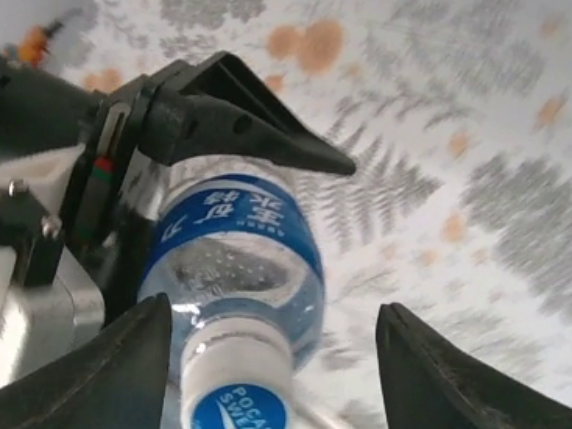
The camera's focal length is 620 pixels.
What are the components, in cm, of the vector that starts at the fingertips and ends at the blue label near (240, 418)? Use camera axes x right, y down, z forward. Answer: [-0.8, 2.8, 0.7]
